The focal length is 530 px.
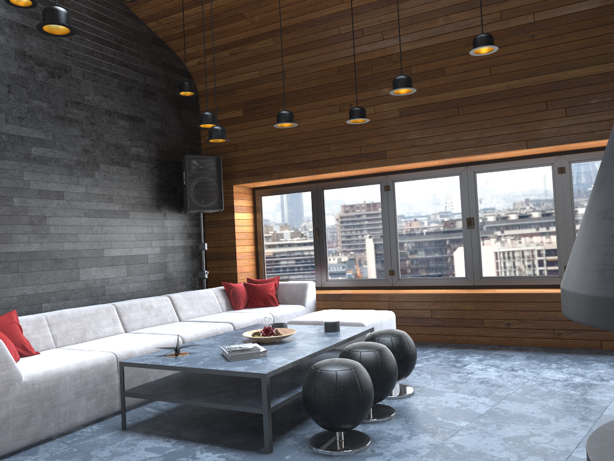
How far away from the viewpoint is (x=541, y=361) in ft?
15.2

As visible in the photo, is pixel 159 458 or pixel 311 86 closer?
pixel 159 458

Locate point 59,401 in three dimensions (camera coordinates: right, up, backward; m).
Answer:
(-1.53, -1.06, -3.29)

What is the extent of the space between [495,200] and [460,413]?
123 inches

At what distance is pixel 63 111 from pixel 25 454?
3.51 metres

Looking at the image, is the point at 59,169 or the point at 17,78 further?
the point at 59,169

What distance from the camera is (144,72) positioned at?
6.40 m

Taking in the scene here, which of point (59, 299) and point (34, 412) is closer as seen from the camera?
point (34, 412)

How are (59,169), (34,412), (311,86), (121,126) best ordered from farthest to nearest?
(311,86) > (121,126) > (59,169) > (34,412)

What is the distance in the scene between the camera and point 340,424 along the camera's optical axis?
282cm

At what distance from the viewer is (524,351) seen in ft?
16.6

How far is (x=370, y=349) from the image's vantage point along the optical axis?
3.34 metres

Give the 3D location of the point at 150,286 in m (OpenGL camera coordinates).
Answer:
(-1.85, -0.67, -6.29)

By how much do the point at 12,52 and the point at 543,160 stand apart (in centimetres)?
536

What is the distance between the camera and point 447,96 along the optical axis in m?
5.66

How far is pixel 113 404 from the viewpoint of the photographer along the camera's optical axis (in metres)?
3.65

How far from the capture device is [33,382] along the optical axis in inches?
124

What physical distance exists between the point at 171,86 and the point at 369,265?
3394 millimetres

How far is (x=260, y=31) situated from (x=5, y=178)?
3.25 meters

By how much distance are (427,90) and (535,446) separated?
157 inches

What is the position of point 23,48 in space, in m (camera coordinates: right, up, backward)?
(-2.69, 1.71, -5.03)

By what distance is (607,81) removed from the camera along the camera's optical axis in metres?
4.96

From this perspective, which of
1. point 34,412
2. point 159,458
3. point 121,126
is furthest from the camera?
point 121,126
